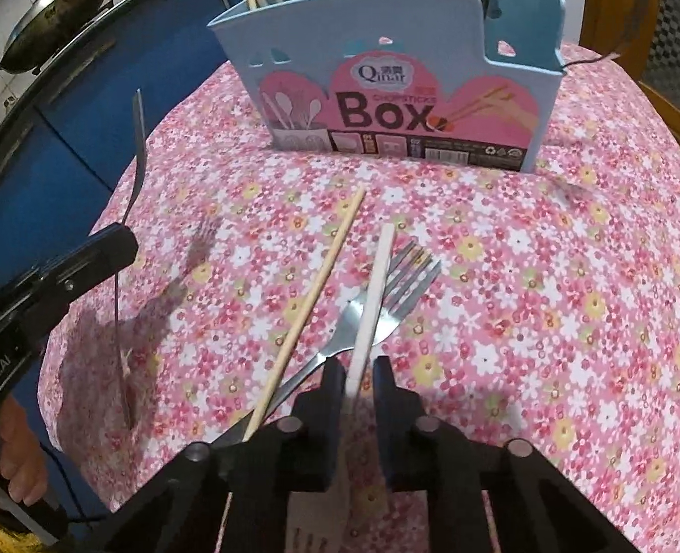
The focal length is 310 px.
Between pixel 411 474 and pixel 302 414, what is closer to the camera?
pixel 411 474

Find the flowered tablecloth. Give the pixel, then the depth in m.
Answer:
(553, 292), 0.118 m

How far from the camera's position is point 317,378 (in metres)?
0.13

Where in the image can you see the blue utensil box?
[394, 88]

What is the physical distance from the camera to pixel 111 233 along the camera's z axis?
0.11 meters

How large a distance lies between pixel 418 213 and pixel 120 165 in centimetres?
58.6

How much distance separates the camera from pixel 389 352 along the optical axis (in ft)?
0.42

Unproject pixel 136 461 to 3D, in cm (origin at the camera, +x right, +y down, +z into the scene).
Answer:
(-12.2, 10.6, 12.5)

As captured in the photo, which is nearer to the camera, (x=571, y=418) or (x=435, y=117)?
(x=571, y=418)

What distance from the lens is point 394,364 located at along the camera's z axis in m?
0.12

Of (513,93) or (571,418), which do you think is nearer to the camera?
(571,418)

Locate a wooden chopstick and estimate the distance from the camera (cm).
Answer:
(309, 300), 14.4 cm

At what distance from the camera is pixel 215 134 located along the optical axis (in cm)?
24.9

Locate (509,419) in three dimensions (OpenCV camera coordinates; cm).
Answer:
(6.9, 5.8, 10.0)

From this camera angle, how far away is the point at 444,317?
127 mm

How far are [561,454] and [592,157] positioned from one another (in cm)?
20.0

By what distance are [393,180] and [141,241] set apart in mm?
189

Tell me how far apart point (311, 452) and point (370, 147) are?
172mm

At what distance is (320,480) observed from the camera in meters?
0.06

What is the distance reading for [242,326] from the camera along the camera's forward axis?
0.15 meters

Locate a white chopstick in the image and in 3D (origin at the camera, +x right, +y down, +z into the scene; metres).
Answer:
(371,312), at (0.014, 0.016, 0.132)
